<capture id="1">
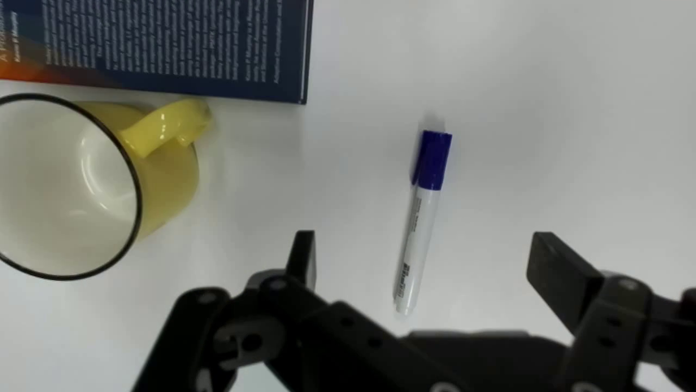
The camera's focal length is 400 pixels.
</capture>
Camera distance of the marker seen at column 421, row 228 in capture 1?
approx. 27.0 cm
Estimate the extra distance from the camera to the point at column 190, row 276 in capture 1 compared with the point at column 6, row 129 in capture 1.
approx. 9.0 cm
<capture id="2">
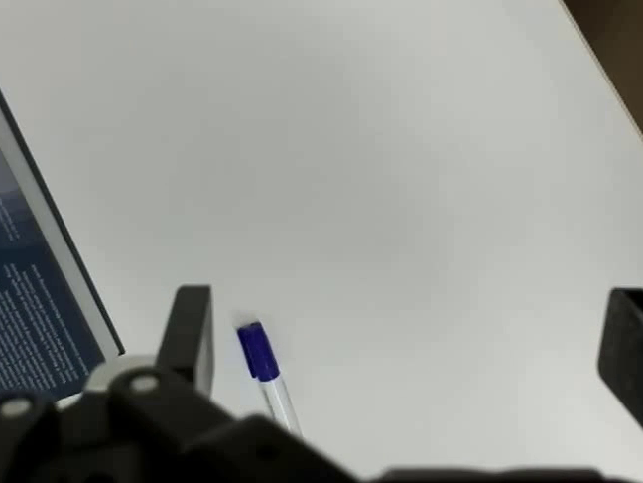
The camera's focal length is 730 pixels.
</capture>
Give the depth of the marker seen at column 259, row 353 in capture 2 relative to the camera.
approx. 48.5 cm
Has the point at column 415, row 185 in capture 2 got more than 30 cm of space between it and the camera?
yes
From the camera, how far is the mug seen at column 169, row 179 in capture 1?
approx. 23.1 cm
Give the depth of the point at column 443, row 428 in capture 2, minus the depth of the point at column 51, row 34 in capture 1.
29.8 cm
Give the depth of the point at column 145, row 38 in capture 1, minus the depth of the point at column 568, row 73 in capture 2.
-22.3 cm
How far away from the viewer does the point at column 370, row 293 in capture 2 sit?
approx. 48.6 cm
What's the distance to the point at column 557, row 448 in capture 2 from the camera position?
approx. 52.9 cm
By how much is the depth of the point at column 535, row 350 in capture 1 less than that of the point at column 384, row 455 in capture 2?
43.5 cm
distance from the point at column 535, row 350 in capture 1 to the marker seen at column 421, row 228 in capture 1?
approx. 17.9 cm
